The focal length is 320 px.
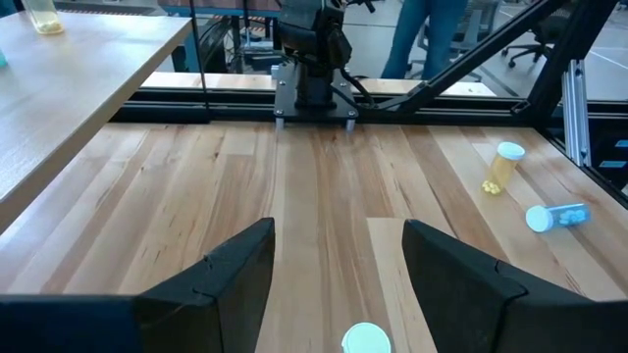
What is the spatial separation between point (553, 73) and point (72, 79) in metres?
0.583

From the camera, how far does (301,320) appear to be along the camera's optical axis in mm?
250

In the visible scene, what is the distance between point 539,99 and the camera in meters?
0.490

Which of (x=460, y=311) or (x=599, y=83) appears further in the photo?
(x=599, y=83)

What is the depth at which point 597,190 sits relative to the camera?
39.5cm

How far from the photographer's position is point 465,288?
0.236ft

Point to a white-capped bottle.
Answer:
(365, 339)

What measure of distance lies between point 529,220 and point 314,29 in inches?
13.10

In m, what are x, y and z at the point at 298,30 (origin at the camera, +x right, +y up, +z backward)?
(-0.022, 0.189, -0.404)

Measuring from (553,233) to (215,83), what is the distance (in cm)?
53.7

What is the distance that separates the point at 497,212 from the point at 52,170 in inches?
15.48

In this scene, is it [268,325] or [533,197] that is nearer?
[268,325]

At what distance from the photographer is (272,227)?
9.8cm

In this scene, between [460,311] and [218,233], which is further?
[218,233]

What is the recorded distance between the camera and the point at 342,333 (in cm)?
24.2

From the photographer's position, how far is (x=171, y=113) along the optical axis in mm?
466

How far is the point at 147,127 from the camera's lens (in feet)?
1.506

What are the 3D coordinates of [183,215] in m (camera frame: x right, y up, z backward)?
(-0.137, -0.037, -0.329)
